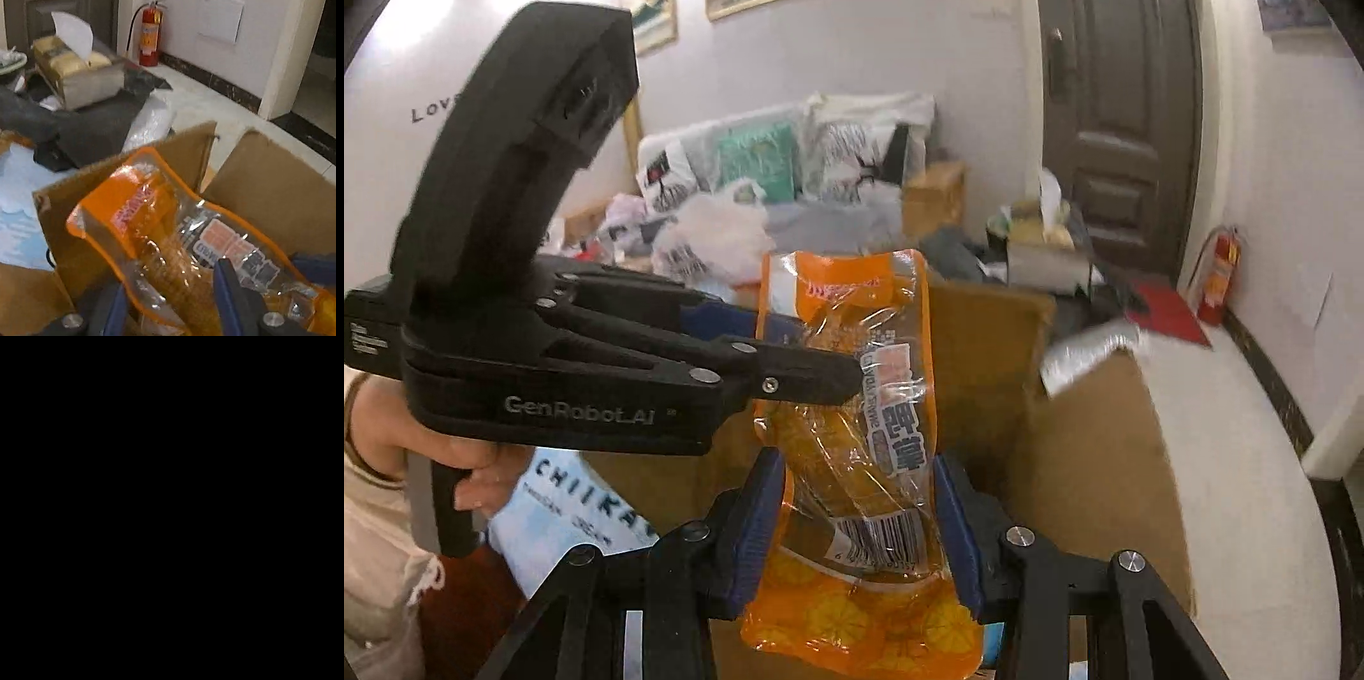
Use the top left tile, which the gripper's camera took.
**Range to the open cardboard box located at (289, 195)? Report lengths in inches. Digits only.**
7.9

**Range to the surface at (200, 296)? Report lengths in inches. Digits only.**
4.4

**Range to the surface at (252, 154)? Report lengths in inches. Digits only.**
8.7

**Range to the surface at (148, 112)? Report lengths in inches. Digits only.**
17.3

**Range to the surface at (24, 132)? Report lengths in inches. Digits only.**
14.0

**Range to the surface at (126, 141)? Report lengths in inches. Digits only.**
15.5

